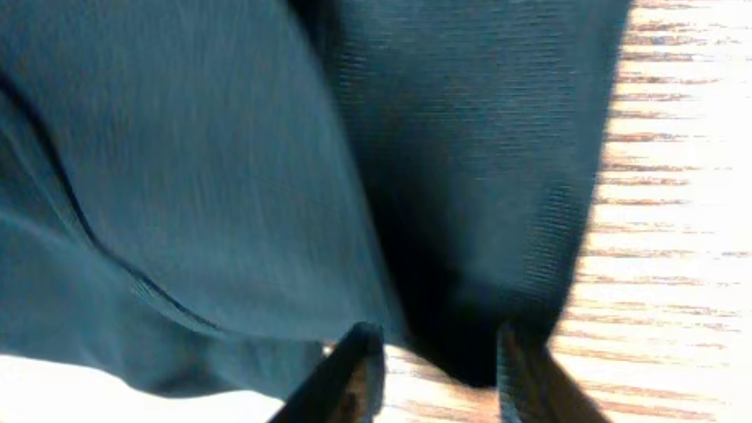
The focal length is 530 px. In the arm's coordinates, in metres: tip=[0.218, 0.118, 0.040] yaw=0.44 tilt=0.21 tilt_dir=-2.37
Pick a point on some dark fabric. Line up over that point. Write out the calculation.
Dark fabric: pixel (257, 157)
Where the gripper would land: (471, 224)
Offset right in the picture ≈ -0.052 m
Offset up in the picture ≈ 0.014 m
Picture right, in the arm's axes = (cos(yaw), sin(yaw)) = (cos(0.44), sin(0.44)) = (0.905, 0.426)
Picture up, in the arm's axes = (-sin(yaw), cos(yaw)) = (-0.426, 0.905)
Move = offset right × picture right + offset up × picture up = -0.052 × (0.905, 0.426) + 0.014 × (-0.426, 0.905) = (-0.053, -0.009) m
Target = tip + move = (0.218, 0.118) + (-0.053, -0.009) = (0.165, 0.109) m
Length of the move = √((-0.053)² + (-0.009)²) = 0.054 m
Already lined up (within 0.02 m)? 0.054 ≥ 0.02, so no
